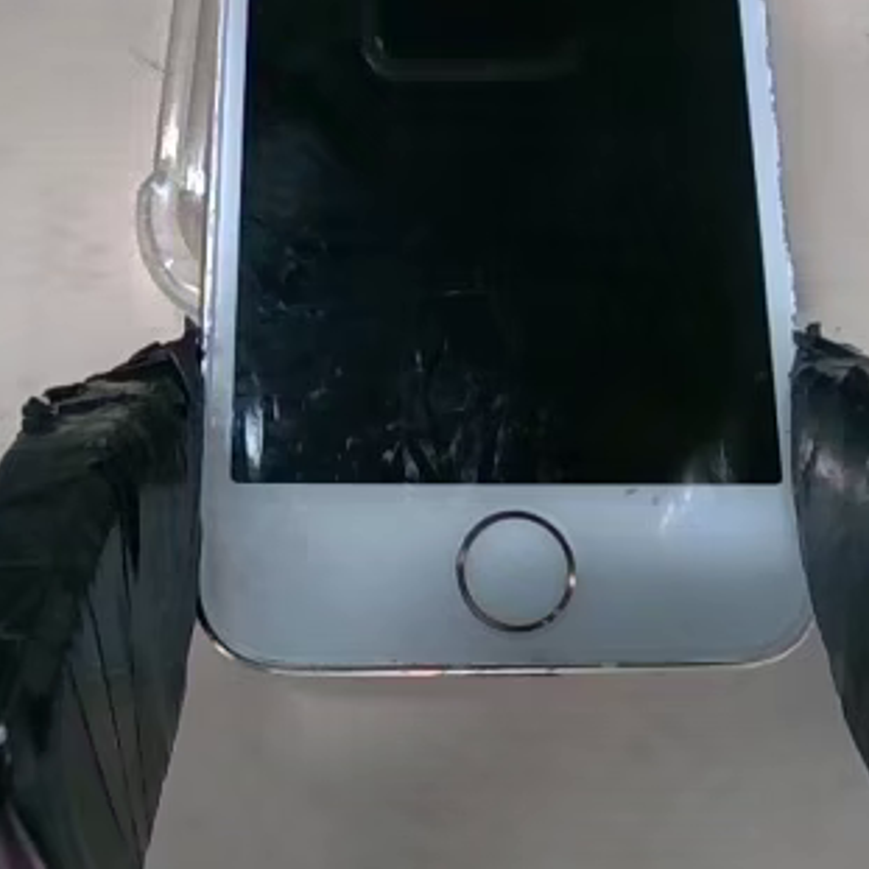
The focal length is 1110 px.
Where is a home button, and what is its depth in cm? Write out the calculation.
Pixel: (518, 568)
Edge pixels: (515, 512), (515, 632)
Size in pixels = 632 − 512 = 120 px
Physical size ≈ 1.0 cm
Distance from the camera = focal length × physical size / size in pixels = 1110 × 1.0 / 120 = 9.2 cm
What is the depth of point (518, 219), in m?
0.104
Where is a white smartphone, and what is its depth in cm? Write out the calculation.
Pixel: (498, 291)
Edge pixels: (213, 152), (775, 152)
Size in pixels = 775 − 213 = 562 px
Physical size ≈ 5.5 cm
Distance from the camera = focal length × physical size / size in pixels = 1110 × 5.5 / 562 = 10.9 cm
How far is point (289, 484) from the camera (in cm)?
9.9
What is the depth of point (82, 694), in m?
0.065
